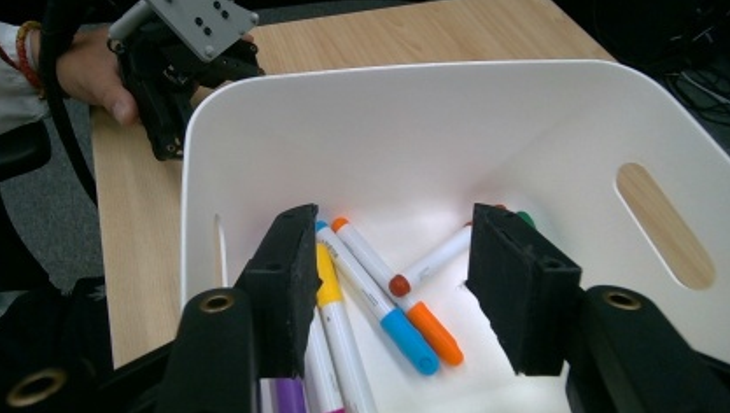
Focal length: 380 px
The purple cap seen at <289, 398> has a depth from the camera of 22cm.
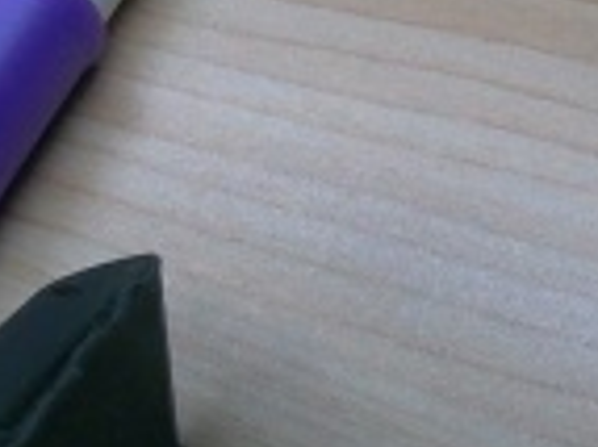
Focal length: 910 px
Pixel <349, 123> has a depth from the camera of 12cm.
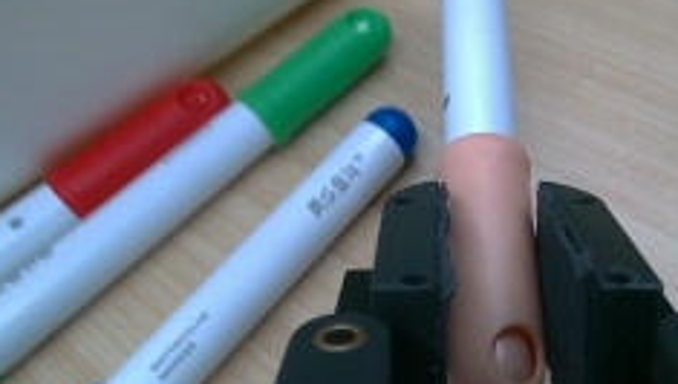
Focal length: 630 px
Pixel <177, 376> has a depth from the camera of 13cm.
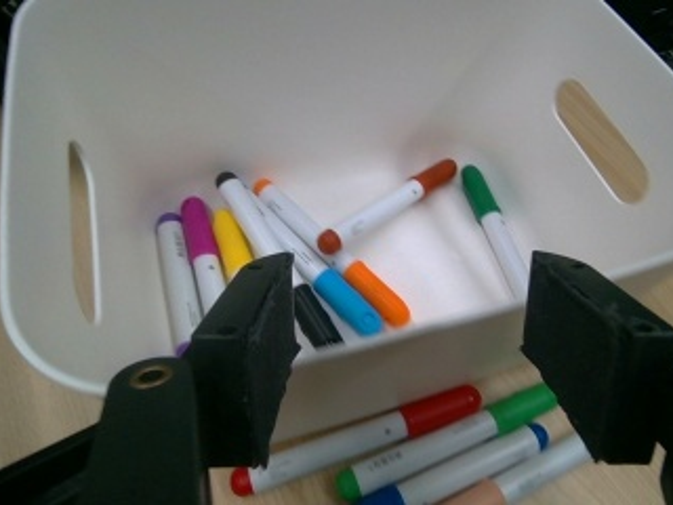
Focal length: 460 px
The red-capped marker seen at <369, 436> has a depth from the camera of 23cm.
